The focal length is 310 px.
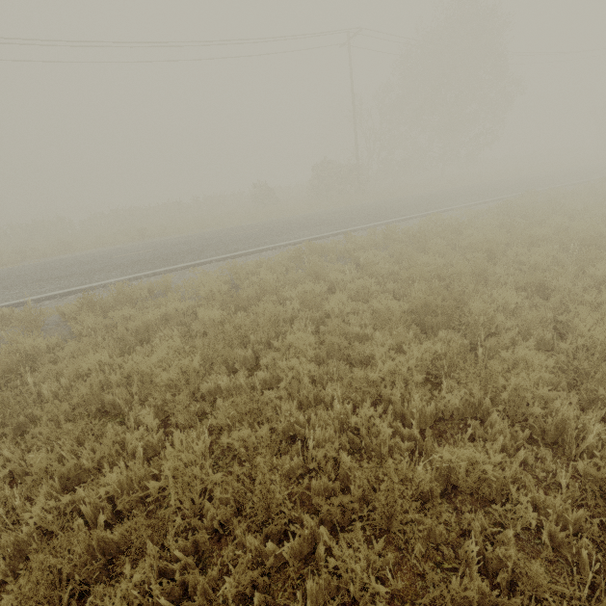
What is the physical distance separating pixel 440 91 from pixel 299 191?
1642 cm

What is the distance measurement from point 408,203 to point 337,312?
584 inches

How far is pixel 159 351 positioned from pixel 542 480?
4.99m

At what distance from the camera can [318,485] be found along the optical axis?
2893mm

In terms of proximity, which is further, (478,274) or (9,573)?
(478,274)

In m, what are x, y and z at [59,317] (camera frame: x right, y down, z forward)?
(-6.19, 0.37, 7.86)

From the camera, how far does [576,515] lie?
232 cm

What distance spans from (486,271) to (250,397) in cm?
578

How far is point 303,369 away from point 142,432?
2075 mm

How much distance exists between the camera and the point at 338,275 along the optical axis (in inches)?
285

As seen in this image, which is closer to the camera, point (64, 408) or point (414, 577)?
point (414, 577)

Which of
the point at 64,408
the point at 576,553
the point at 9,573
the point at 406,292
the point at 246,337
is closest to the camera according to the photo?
the point at 576,553

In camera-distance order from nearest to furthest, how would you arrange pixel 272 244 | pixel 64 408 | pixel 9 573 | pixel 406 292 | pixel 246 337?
pixel 9 573 < pixel 64 408 < pixel 246 337 < pixel 406 292 < pixel 272 244

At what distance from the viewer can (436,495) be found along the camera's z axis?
103 inches

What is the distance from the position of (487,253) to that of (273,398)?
6.84 metres

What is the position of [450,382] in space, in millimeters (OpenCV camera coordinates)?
(1811, 981, 3775)

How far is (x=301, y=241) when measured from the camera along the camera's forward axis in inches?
492

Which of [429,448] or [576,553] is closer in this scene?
[576,553]

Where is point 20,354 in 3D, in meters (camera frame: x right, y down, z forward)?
(-5.13, 0.93, 5.63)

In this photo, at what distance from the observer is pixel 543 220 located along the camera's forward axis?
10501 millimetres

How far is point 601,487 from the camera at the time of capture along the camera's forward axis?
2742mm

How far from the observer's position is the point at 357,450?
340 centimetres

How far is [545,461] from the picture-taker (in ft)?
9.57
